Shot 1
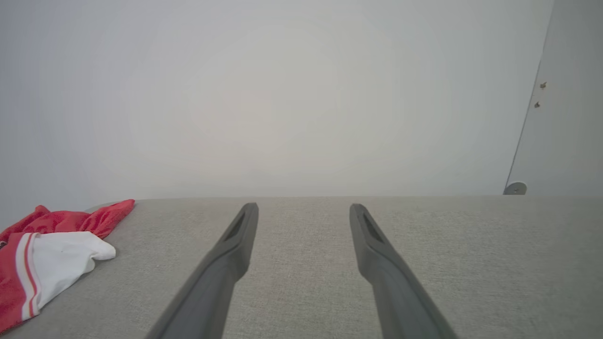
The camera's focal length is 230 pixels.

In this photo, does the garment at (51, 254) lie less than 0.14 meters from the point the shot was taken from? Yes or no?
no

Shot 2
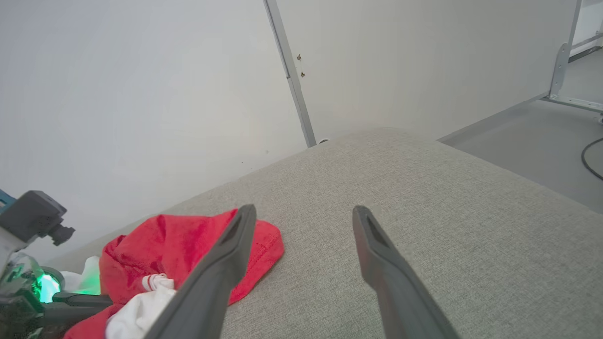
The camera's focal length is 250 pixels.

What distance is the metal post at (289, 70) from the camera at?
0.549 meters

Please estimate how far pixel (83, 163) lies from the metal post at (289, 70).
0.458 meters

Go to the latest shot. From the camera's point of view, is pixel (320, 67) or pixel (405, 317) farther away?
pixel (320, 67)

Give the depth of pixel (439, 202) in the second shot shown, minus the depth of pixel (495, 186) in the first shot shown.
-0.240 meters

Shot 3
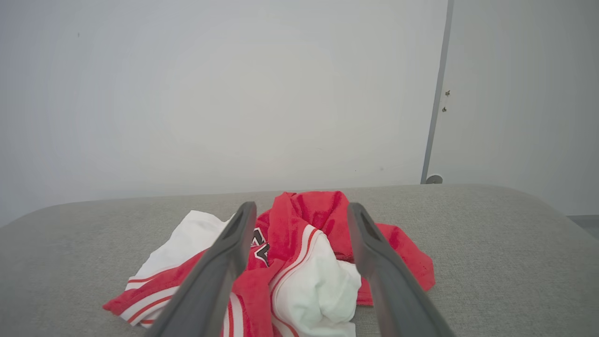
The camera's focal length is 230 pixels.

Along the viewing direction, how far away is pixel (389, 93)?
0.497 meters

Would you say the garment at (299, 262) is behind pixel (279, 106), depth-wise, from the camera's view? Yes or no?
no

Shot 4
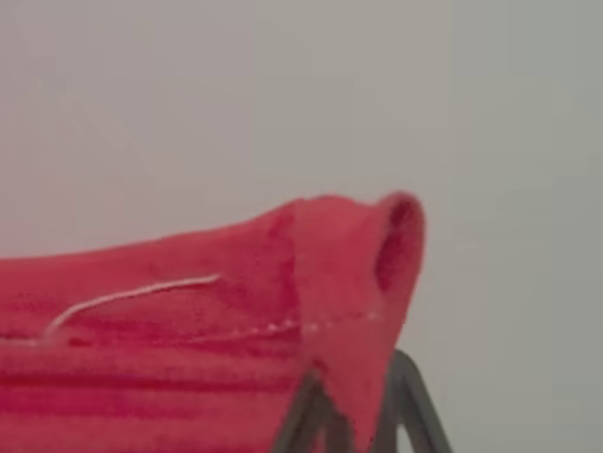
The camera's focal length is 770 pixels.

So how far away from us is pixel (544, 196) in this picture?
0.296 meters

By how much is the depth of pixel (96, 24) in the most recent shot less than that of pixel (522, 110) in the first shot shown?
0.159 meters

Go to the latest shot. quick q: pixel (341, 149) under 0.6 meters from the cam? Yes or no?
yes

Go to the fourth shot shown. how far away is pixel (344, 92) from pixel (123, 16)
0.078 meters

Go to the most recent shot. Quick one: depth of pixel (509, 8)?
0.257 meters

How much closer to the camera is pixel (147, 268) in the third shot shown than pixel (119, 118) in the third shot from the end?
0.182 meters

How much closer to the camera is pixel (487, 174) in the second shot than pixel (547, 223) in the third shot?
0.040 meters

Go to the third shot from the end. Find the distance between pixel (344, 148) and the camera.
0.396 meters

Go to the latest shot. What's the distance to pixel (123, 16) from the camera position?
0.253 meters

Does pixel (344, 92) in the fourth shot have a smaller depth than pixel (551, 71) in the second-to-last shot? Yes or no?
yes

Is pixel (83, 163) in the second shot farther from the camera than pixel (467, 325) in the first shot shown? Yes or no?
yes

